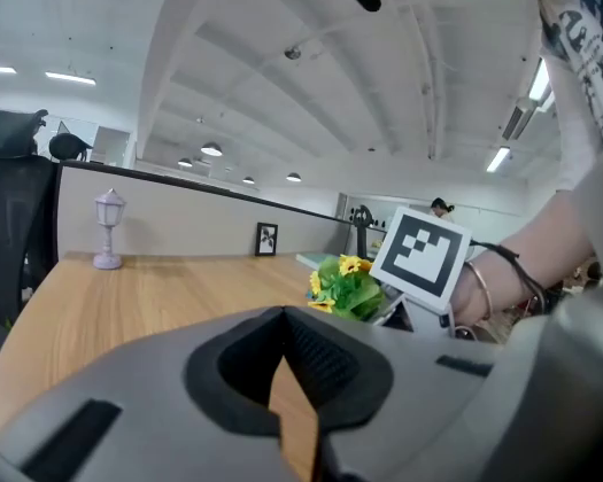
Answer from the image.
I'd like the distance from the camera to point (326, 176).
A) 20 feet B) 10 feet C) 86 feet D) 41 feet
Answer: A)
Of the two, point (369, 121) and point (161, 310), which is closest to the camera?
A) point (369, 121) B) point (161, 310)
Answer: B)
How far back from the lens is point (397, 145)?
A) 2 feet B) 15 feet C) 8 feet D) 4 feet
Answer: B)
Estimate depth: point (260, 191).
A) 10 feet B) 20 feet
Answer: B)
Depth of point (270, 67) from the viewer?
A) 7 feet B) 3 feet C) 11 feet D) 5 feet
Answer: A)
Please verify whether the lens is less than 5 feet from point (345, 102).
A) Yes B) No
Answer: B)
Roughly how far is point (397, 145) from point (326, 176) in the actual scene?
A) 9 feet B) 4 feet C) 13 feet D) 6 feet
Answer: A)
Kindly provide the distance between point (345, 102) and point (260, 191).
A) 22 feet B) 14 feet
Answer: B)
